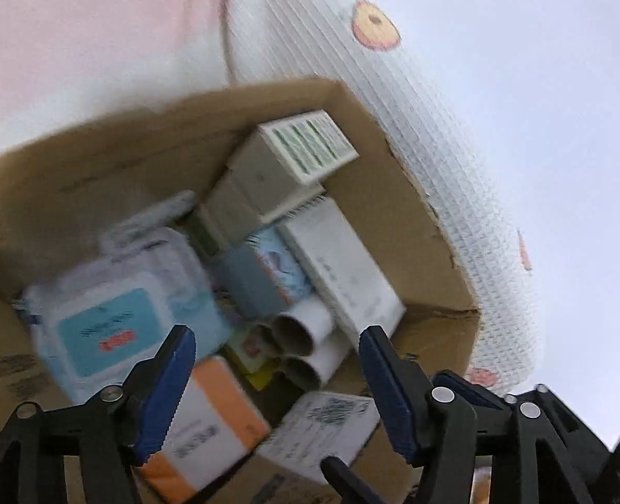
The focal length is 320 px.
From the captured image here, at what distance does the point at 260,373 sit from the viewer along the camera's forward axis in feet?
0.958

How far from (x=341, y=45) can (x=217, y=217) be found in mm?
205

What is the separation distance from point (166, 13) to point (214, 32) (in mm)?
66

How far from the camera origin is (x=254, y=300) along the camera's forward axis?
11.31 inches

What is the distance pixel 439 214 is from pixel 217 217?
209 millimetres

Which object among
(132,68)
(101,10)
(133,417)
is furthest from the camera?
(132,68)

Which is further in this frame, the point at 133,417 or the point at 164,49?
the point at 164,49

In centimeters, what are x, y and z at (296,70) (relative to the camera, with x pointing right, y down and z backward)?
(-1.1, -18.4, -29.1)

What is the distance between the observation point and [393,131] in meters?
0.279

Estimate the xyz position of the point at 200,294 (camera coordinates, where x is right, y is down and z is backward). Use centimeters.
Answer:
(-9.6, 3.7, -26.8)

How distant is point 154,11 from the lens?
25.8cm

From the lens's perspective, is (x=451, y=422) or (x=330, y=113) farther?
(x=330, y=113)

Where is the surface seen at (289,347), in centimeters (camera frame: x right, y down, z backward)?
(-1.8, 8.6, -27.9)

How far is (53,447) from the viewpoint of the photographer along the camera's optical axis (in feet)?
0.174

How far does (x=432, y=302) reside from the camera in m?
0.303

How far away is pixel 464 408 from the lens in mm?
70

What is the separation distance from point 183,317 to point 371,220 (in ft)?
0.633

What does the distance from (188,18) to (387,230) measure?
339 mm

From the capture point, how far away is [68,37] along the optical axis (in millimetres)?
201

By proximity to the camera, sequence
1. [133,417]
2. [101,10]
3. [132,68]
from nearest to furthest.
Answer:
[133,417], [101,10], [132,68]

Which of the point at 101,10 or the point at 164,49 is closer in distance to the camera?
the point at 101,10

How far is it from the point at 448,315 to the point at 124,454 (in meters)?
0.302

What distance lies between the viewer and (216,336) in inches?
10.76
